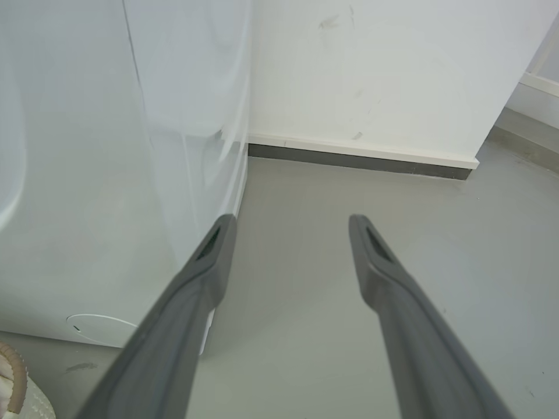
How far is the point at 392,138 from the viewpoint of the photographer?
0.823 meters

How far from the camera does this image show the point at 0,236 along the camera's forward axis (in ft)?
0.837

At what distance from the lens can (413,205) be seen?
78.0 centimetres

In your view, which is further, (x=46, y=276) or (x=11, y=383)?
(x=11, y=383)

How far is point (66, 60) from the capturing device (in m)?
0.149

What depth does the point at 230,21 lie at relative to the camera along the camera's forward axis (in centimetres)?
38.9

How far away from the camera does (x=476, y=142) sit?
0.801 meters

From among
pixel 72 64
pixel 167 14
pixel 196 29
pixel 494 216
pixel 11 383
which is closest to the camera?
pixel 72 64

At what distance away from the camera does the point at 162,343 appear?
0.212 feet

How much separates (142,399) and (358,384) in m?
0.482

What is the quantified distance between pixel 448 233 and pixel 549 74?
36.72 inches

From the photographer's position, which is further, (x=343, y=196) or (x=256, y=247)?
(x=343, y=196)

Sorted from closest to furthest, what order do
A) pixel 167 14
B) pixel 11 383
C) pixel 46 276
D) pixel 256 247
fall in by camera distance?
pixel 167 14 → pixel 46 276 → pixel 11 383 → pixel 256 247

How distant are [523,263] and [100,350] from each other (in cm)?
89.2

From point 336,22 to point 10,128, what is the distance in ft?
2.231

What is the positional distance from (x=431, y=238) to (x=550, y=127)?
95.7cm

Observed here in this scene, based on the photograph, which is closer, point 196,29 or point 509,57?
point 196,29

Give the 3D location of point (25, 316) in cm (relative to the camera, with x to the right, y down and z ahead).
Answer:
(-33.7, 14.3, 37.5)

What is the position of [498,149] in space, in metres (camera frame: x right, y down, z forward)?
(0.840, -0.232, 1.051)

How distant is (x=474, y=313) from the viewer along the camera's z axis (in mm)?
546

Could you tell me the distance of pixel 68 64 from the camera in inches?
5.93

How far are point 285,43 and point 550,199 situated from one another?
36.72 inches

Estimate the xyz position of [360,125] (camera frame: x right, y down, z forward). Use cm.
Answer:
(23.3, -24.2, 80.9)
